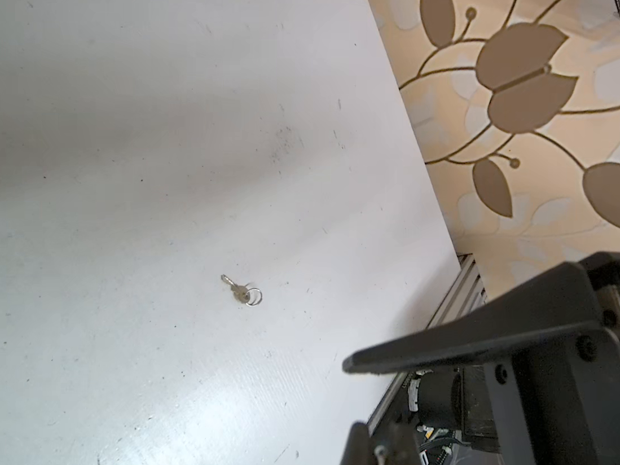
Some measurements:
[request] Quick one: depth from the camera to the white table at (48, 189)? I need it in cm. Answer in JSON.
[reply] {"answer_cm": 26.9}
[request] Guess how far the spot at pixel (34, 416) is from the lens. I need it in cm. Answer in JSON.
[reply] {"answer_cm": 24.4}
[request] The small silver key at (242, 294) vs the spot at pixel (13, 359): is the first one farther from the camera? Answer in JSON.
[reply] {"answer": true}
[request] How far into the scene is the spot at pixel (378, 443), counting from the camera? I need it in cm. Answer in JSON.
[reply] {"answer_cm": 40.0}
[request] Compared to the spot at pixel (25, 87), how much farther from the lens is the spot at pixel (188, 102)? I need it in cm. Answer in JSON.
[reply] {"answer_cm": 7.1}
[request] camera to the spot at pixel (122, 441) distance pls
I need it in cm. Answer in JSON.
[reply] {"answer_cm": 26.7}
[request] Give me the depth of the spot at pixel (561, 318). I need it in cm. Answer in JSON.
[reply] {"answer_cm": 10.5}
